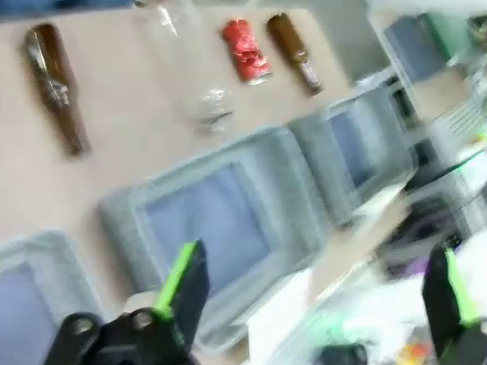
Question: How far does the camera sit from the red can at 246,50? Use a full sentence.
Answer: From the lens, the red can at 246,50 is about 0.736 m away.

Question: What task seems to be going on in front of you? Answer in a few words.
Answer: Sorting containers into bins

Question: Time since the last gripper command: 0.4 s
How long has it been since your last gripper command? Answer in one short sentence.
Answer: It has been 0.4 seconds since my last gripper command.

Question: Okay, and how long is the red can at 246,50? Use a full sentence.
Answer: The span of the red can at 246,50 along its longest direction is 0.132 m.

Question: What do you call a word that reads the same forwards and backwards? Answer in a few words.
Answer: A palindrome

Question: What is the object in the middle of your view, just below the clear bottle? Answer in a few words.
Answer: A grey plastic bin

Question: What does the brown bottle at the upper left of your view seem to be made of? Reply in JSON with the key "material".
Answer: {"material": "glass"}

